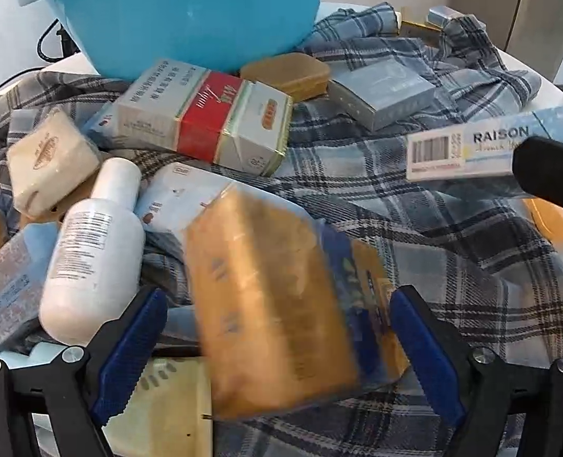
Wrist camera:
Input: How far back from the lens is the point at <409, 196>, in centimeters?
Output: around 16.4 centimetres
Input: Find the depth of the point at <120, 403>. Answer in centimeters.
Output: around 6.8 centimetres
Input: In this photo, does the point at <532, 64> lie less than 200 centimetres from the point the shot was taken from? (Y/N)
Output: Y
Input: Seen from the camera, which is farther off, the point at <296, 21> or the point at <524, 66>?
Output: the point at <524, 66>
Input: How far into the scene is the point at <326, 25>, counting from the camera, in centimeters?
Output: around 24.7 centimetres
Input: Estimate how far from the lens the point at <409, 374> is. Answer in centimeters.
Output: around 11.5 centimetres
